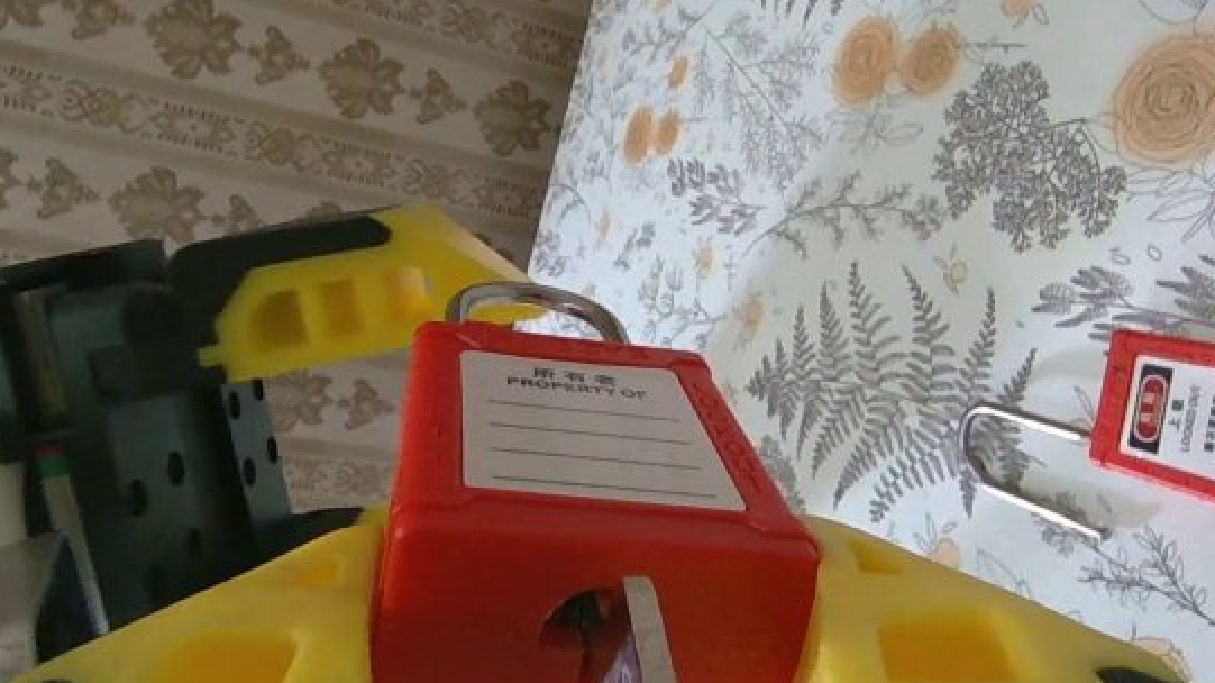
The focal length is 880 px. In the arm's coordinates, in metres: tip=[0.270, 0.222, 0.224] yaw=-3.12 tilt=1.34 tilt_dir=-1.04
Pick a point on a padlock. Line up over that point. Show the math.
Padlock: at (571, 466)
Going straight down, the gripper lands at: (581, 574)
Error right in the image ≈ 0.015 m
Error up in the image ≈ 0.006 m
Image right, in the arm's axes = (cos(yaw), sin(yaw)) = (cos(-3.12), sin(-3.12)) = (-1.000, -0.022)
Image up, in the arm's axes = (-sin(yaw), cos(yaw)) = (0.022, -1.000)
Move = error right × image right + error up × image up = 0.015 × (-1.000, -0.022) + 0.006 × (0.022, -1.000) = (-0.015, -0.006) m
Goal = tip + move = (0.270, 0.222) + (-0.015, -0.006) = (0.255, 0.216) m
Length of the move = √((-0.015)² + (-0.006)²) = 0.016 m
Lined up already (within 0.02 m)? 0.016 < 0.02, so yes
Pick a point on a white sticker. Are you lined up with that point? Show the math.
White sticker: at (551, 425)
Going straight down, the gripper lands at: (581, 574)
Error right in the image ≈ 0.009 m (measured in the arm's xy plane; from this camera angle, the point appears left of the landing spot)
Error up in the image ≈ 0.012 m
Image right, in the arm's axes = (cos(yaw), sin(yaw)) = (cos(-3.12), sin(-3.12)) = (-1.000, -0.022)
Image up, in the arm's axes = (-sin(yaw), cos(yaw)) = (0.022, -1.000)
Move = error right × image right + error up × image up = 0.009 × (-1.000, -0.022) + 0.012 × (0.022, -1.000) = (-0.009, -0.012) m
Goal = tip + move = (0.270, 0.222) + (-0.009, -0.012) = (0.261, 0.210) m
Length of the move = √((-0.009)² + (-0.012)²) = 0.015 m
Lined up (within 0.02 m)? 0.015 < 0.02, so yes
